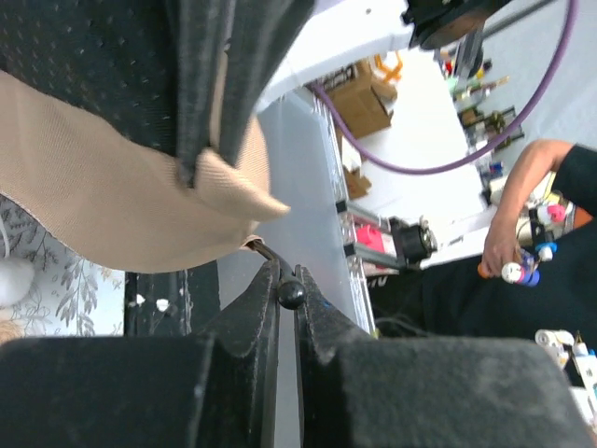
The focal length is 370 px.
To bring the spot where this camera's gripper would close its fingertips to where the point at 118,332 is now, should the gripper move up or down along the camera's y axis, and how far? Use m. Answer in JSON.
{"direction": "down", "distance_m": 0.088}

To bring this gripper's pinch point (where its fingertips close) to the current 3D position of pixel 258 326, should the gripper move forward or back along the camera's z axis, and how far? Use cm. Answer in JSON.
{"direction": "back", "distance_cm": 6.6}

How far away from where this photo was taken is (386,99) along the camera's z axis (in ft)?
7.68

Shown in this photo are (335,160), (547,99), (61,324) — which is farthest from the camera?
(547,99)

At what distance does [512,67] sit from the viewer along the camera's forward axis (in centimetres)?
229.4

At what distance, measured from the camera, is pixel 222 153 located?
0.09 meters

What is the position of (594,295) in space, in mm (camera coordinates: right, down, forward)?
(666, 149, 793)

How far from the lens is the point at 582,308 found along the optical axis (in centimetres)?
80.2

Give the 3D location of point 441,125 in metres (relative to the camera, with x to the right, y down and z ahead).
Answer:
(0.917, -0.620, 2.217)

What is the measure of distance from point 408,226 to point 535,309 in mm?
367

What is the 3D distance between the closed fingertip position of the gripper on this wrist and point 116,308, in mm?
292

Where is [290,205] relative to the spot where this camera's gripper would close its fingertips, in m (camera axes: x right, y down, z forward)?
(0.000, -0.060, 0.558)

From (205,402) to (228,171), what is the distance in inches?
2.26

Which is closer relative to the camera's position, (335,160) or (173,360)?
(173,360)

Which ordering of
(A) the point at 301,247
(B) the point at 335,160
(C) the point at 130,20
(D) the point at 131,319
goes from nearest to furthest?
(C) the point at 130,20
(D) the point at 131,319
(A) the point at 301,247
(B) the point at 335,160

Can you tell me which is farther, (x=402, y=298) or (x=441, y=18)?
(x=402, y=298)

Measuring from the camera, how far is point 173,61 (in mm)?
83

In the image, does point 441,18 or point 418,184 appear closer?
point 441,18

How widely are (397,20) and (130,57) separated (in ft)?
1.15

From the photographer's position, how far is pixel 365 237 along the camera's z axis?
3.010 ft

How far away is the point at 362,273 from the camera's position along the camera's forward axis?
0.85 metres

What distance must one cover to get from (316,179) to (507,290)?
21.58 inches

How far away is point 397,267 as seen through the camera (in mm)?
996

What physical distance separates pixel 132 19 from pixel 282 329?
1.745 ft

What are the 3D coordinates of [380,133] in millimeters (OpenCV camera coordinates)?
(584, -620, 2399)

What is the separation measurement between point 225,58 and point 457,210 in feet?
7.29

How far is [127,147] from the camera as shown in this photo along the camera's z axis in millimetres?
104
